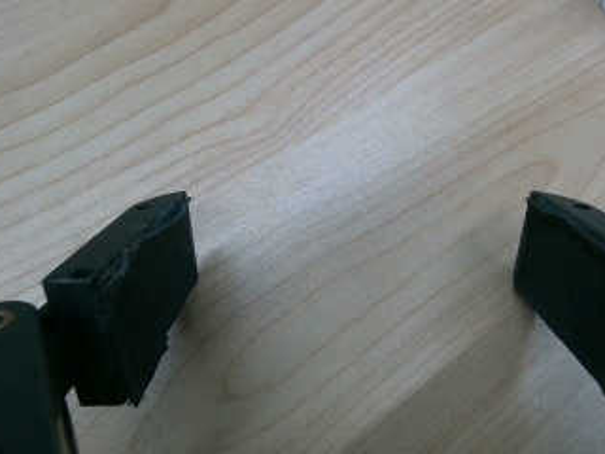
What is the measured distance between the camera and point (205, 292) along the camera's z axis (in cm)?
10.2

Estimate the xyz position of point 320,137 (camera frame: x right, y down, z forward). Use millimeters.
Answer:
(5, -26, 118)

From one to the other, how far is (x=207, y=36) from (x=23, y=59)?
57 mm

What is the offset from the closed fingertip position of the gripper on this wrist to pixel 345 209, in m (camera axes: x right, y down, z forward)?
(-0.006, -0.007, -0.002)

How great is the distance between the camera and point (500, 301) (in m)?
0.097

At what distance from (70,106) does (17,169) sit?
24 millimetres

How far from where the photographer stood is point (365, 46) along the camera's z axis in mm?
132

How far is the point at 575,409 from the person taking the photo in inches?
3.43

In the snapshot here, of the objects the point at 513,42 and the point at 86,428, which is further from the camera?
the point at 513,42

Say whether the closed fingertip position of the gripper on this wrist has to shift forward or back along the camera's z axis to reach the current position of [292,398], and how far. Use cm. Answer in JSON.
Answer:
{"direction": "back", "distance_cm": 1.9}

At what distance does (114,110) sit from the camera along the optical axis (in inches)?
4.92

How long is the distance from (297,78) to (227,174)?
0.128 ft

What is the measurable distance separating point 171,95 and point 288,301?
7.3 cm

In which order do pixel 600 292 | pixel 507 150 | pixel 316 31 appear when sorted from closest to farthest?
pixel 600 292 < pixel 507 150 < pixel 316 31

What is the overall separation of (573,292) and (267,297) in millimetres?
65

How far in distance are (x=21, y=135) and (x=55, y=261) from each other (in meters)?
0.043

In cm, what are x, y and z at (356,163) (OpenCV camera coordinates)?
(1.5, -1.8, 11.5)

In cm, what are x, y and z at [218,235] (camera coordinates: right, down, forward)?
(-2.2, 0.2, 10.8)

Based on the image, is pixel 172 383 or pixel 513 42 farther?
pixel 513 42

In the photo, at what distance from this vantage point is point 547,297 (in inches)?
3.11

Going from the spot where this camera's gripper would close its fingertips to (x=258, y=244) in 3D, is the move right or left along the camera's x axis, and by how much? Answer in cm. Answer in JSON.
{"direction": "left", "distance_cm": 2.8}

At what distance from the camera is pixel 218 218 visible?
11.0 centimetres

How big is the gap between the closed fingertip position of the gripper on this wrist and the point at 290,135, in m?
0.036

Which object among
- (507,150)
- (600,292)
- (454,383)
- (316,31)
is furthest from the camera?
(316,31)

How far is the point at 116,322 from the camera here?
6.6 cm

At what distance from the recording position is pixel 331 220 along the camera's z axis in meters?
0.108
